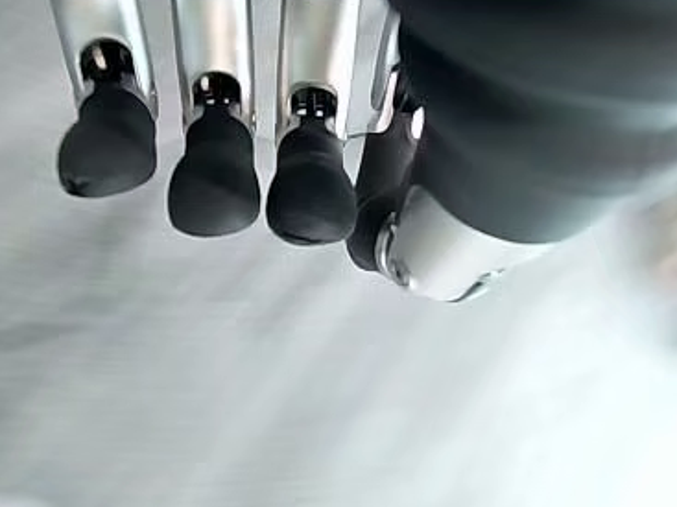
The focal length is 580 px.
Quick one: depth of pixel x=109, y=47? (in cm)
Its depth is about 12.9 cm.
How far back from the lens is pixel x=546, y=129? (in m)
The depth is 0.077 m.
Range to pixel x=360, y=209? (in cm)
It's roughly 14.1 cm from the lens.
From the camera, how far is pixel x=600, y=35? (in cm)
The camera is 6.5 cm from pixel x=600, y=35.
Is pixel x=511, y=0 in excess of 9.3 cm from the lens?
Nope.
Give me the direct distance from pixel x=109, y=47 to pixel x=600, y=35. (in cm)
Roughly 10.6 cm in a straight line.
